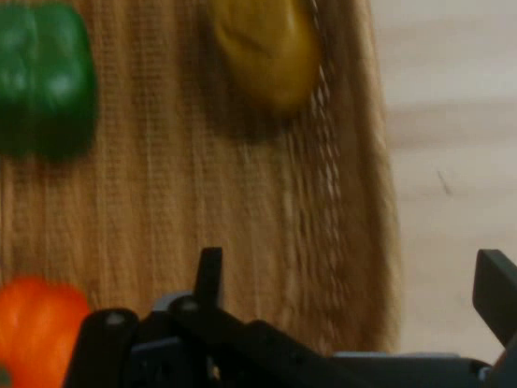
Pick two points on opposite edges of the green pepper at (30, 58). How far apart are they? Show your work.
Real size ≈ 7.6 cm
Edge pixels: (30, 4), (30, 153)
Size in pixels = 153 - 4 = 149 px
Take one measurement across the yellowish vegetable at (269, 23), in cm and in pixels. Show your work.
Real size ≈ 4.8 cm
Edge pixels: (217, 40), (308, 11)
Size in pixels = sqrt((308 - 217)^2 + (40 - 11)^2) = 96 px
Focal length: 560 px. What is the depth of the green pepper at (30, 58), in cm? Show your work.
Distance from the camera = focal length * real size / size in pixels = 560 * 7.6 / 149 = 28.6 cm
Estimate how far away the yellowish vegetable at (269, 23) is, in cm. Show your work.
Distance from the camera = focal length * real size / size in pixels = 560 * 4.8 / 96 = 28.0 cm
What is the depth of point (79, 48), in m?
0.278
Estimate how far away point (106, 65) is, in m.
0.345
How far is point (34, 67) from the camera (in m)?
0.266
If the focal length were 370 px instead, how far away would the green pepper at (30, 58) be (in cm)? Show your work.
Distance from the camera = focal length * real size / size in pixels = 370 * 7.6 / 149 = 18.9 cm
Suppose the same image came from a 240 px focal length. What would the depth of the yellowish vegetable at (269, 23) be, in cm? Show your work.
Distance from the camera = focal length * real size / size in pixels = 240 * 4.8 / 96 = 12.0 cm
